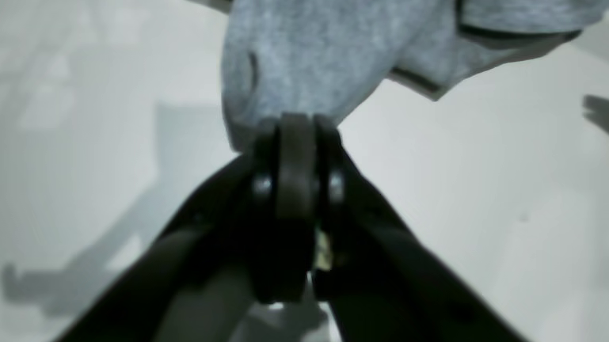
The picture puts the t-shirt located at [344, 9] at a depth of 0.19 m.
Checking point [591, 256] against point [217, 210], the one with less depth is point [217, 210].
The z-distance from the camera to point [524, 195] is 0.21 m.
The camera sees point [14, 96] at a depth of 0.19 m.
